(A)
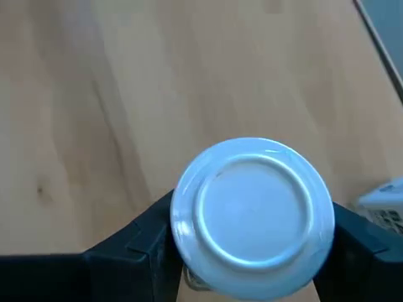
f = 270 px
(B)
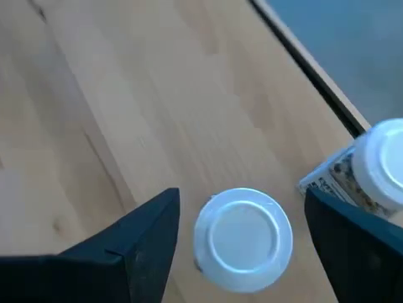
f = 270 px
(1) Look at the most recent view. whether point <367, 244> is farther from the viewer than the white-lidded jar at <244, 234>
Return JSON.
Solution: {"value": false}
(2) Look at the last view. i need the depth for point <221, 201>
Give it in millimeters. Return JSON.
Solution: {"value_mm": 127}
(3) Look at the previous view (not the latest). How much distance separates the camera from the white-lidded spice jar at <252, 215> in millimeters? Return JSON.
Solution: {"value_mm": 72}
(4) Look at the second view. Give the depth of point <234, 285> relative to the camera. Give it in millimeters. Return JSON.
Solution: {"value_mm": 117}
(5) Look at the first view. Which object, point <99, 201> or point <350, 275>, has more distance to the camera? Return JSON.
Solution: {"value": "point <99, 201>"}
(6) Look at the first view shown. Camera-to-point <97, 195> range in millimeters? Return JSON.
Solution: {"value_mm": 223}
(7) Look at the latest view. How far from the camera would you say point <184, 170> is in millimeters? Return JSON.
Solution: {"value_mm": 242}
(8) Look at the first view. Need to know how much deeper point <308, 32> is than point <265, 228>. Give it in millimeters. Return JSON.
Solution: {"value_mm": 132}
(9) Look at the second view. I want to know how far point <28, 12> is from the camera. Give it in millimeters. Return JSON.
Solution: {"value_mm": 364}
